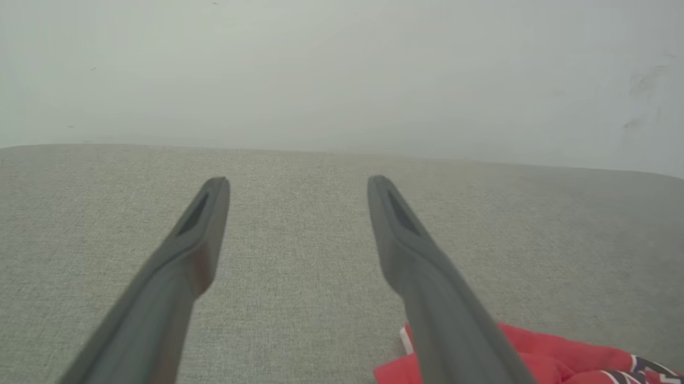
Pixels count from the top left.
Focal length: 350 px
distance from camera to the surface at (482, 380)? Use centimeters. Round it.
6

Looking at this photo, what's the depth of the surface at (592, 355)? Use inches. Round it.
9

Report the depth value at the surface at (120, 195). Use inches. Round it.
13

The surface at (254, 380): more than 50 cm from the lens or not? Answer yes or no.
no

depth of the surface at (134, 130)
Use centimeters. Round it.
62

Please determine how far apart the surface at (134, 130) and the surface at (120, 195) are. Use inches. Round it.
14

